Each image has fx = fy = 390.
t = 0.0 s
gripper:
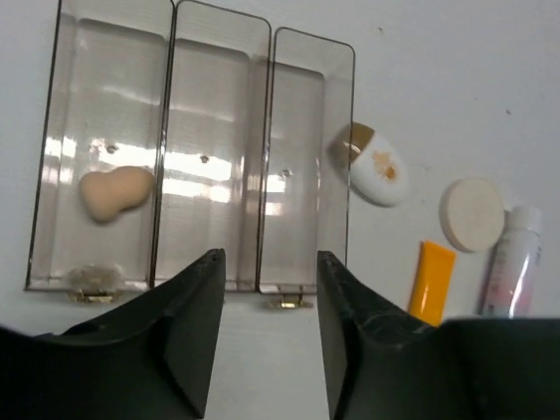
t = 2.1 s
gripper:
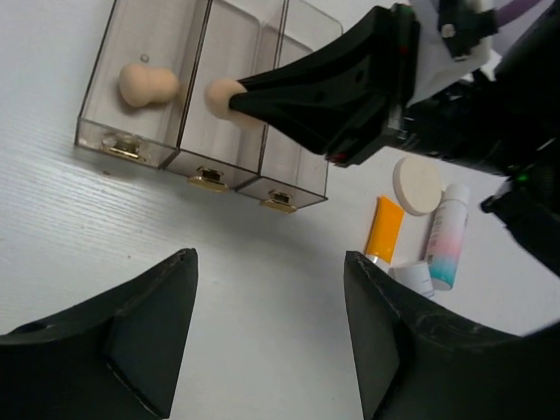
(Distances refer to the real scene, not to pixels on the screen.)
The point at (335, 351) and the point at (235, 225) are 190 mm apart.
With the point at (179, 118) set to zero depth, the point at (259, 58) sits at 91 mm.
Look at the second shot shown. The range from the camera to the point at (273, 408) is 401 mm.
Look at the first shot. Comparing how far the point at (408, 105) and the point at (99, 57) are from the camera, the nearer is the point at (99, 57).
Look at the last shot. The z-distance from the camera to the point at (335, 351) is 452 mm.
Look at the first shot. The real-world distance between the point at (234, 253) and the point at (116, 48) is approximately 209 mm.
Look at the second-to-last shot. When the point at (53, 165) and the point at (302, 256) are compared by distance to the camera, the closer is the point at (53, 165).
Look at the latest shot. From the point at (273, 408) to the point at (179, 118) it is 308 mm.
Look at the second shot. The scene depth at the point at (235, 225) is 416 mm.
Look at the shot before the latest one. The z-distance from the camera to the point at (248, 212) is 369 mm.
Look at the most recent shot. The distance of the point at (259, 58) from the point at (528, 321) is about 620 mm.
